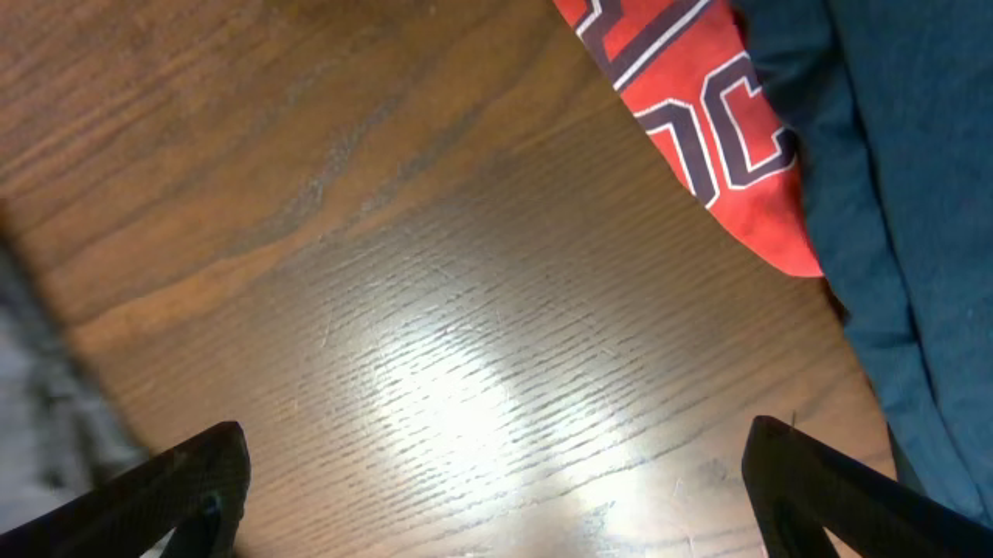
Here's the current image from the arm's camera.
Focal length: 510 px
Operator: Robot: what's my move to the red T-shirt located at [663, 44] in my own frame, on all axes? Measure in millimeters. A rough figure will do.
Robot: 60 millimetres to the right, 73 millimetres up and 125 millimetres forward.
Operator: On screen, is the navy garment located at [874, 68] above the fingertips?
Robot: Yes.
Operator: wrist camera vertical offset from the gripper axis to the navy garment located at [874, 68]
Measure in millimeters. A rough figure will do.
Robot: 66 millimetres up.
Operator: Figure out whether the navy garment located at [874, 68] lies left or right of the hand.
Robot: Going by the photo, right.
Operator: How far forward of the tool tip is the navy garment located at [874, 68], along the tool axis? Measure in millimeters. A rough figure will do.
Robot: 98 millimetres.
